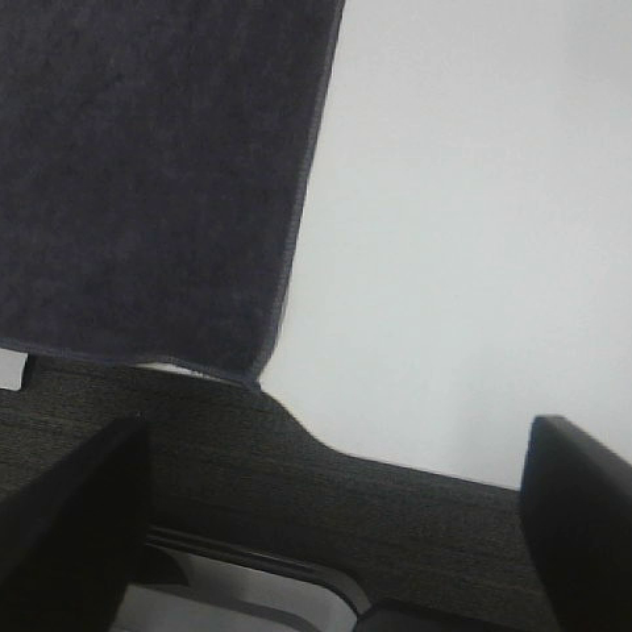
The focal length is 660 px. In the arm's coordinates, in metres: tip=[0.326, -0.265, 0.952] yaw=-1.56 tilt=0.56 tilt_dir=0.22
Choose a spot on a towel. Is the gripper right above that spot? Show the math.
Towel: pixel (112, 158)
Where the gripper would land: (381, 432)
Offset right in the image ≈ -0.157 m
Offset up in the image ≈ 0.158 m
Image right, in the arm's axes = (cos(yaw), sin(yaw)) = (cos(-1.56), sin(-1.56)) = (0.011, -1.000)
Image up, in the arm's axes = (-sin(yaw), cos(yaw)) = (1.000, 0.011)
Move = offset right × image right + offset up × image up = -0.157 × (0.011, -1.000) + 0.158 × (1.000, 0.011) = (0.156, 0.159) m
New position = tip + move = (0.326, -0.265) + (0.156, 0.159) = (0.482, -0.106) m
Length of the move = √(0.156² + 0.159²) = 0.223 m
Lined up (within 0.02 m)? 0.223 ≥ 0.02, so no
